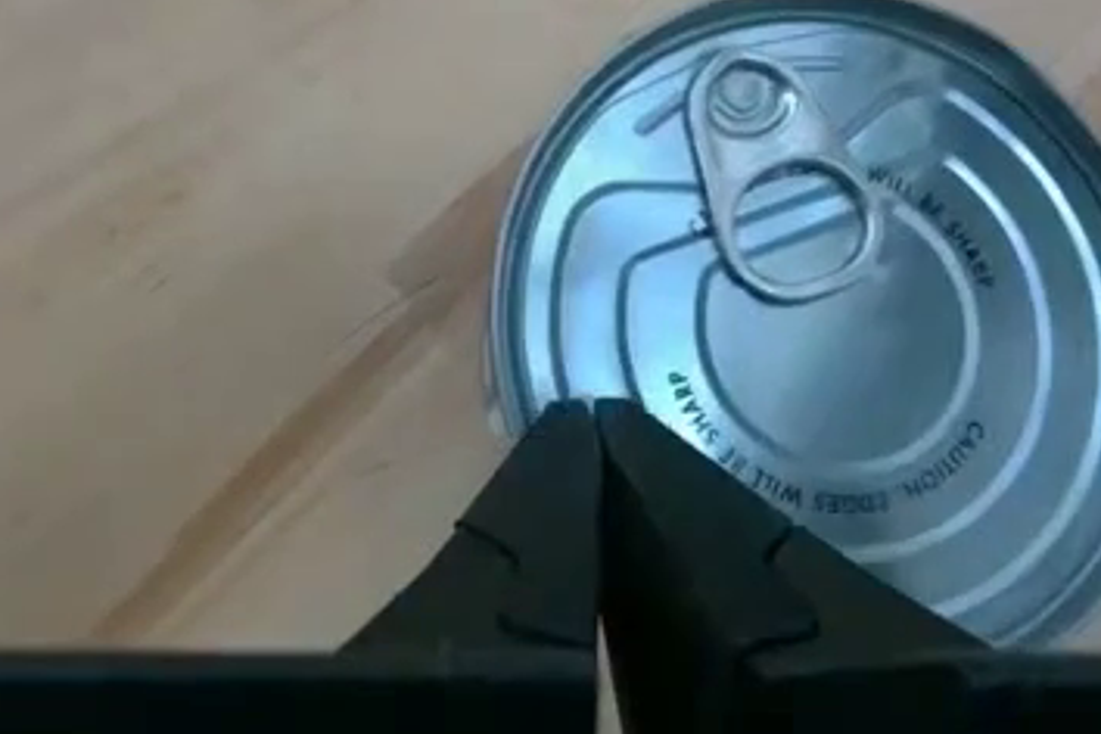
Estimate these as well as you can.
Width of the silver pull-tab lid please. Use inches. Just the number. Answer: 0.9
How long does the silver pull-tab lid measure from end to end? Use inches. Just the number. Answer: 1.5
